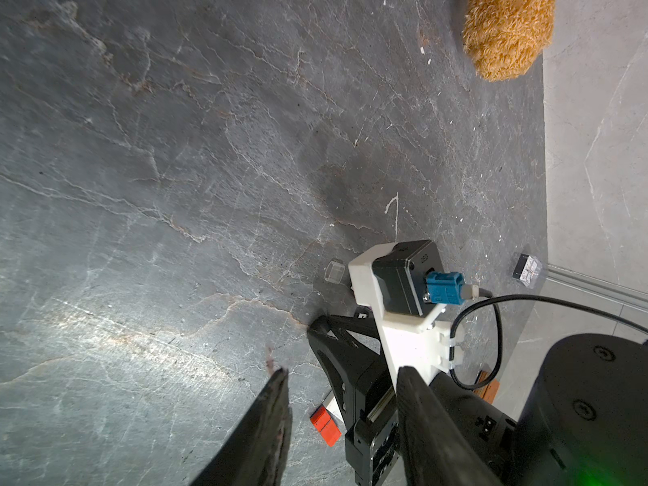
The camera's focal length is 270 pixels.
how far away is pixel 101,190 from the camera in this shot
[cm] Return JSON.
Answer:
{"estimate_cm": 14.1}
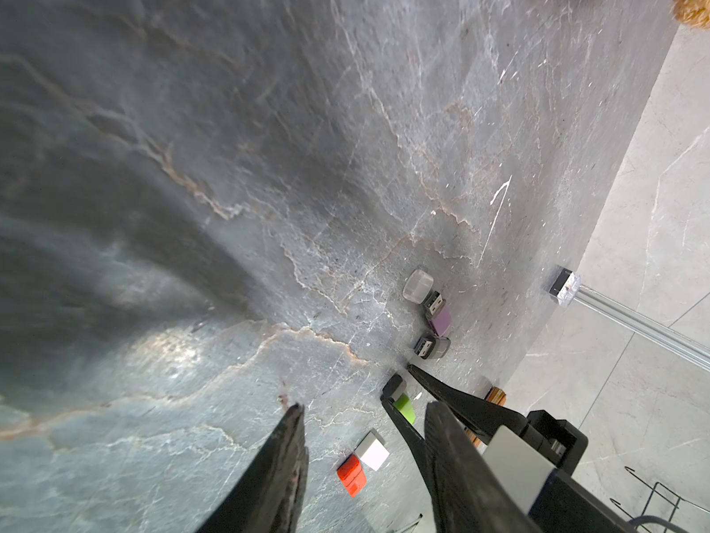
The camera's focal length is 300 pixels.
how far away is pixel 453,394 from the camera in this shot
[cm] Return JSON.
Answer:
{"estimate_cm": 19.8}
